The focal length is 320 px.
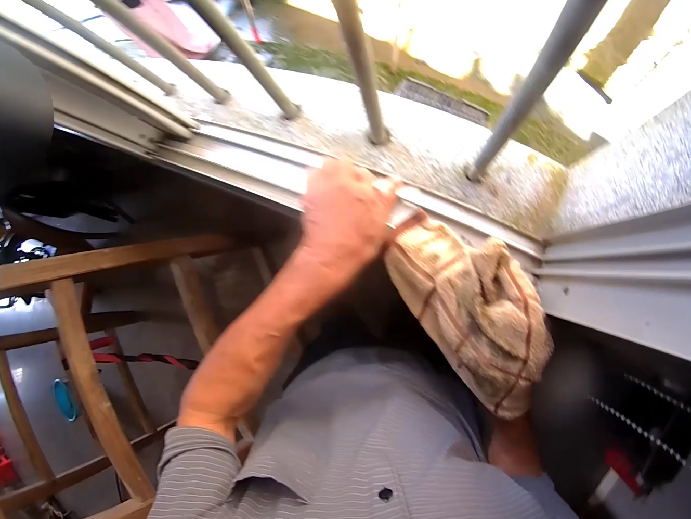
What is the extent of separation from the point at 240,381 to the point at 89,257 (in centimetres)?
42.1

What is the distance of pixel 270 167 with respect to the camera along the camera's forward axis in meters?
0.391

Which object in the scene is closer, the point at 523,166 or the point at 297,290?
the point at 297,290

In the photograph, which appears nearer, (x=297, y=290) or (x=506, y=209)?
(x=297, y=290)

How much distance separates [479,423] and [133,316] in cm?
179.4

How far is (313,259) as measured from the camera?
0.989 ft

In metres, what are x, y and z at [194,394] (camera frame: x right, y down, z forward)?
(-0.153, 0.141, 0.283)

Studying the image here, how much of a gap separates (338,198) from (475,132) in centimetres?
23.3

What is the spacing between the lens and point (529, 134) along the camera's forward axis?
1319mm

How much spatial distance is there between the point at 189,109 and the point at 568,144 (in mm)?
1612

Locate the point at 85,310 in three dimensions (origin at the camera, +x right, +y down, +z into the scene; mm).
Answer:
(-1224, 259, 1141)

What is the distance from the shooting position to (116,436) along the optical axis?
14.51 inches

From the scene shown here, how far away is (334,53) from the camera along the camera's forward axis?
143.9 cm

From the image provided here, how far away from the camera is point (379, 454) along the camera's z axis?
0.788 feet

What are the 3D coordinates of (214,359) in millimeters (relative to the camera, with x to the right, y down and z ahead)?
(-130, 102, 294)

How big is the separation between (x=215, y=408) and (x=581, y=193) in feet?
1.589

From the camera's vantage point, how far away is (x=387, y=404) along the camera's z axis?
0.320 metres

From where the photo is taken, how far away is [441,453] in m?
0.252

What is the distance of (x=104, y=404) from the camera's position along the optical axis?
37.8 centimetres

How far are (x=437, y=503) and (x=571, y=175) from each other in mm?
427
